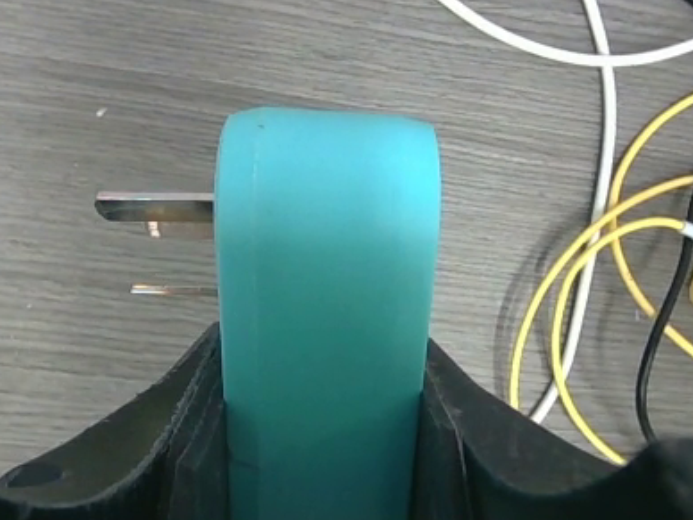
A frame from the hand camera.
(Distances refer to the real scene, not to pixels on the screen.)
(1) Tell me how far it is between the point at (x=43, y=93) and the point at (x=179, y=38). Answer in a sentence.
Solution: The distance is about 4.6 centimetres.
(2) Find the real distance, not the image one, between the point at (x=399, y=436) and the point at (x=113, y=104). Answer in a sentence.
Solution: I'd say 15.8 centimetres.
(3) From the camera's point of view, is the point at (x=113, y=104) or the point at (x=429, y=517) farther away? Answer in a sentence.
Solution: The farther one is the point at (x=113, y=104).
